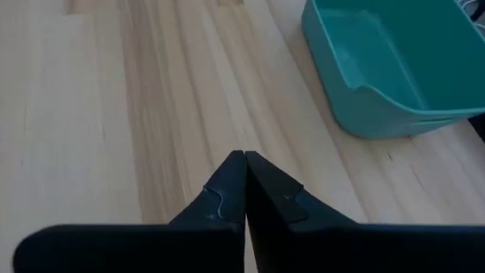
- How far in front of the end effector tip, along its axis, is the teal bin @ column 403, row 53 (meters)? Answer in a sentence.
- Depth-wise, along the approach, the teal bin lies in front of the fingers by 0.166 metres.
- The teal bin is on the left or the right of the end effector? Answer in a sentence.
- The side of the gripper that the teal bin is on is the right.
